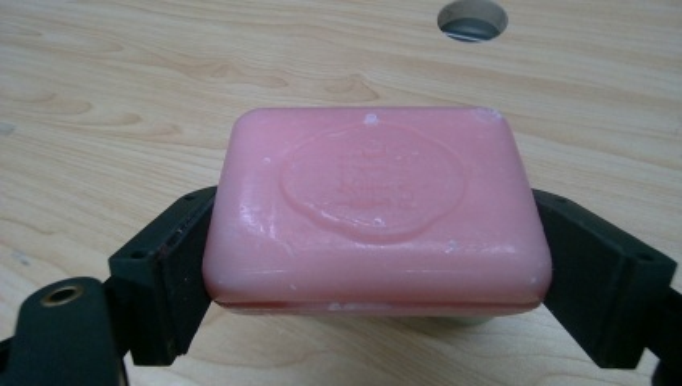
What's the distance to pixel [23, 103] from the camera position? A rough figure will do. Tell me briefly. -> 0.28 m or so.
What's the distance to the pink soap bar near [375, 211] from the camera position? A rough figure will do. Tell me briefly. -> 0.08 m or so.
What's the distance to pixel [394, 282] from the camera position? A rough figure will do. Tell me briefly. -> 0.07 m or so.
